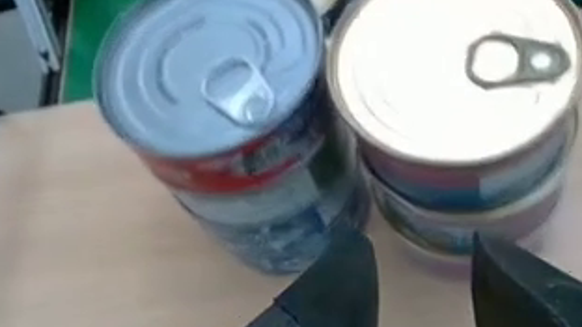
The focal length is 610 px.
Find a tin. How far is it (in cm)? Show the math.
Pixel: (207, 88)
Edge pixels: (95, 94), (318, 70)
Apparent size = sqrt((318 - 95)**2 + (94 - 70)**2) = 224 px
True size ~ 8.0 cm
Distance = focal length * true size / apparent size = 610 * 8.0 / 224 = 21.8 cm
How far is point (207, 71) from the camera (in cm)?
21.6
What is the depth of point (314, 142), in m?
0.23
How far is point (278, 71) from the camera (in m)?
0.21
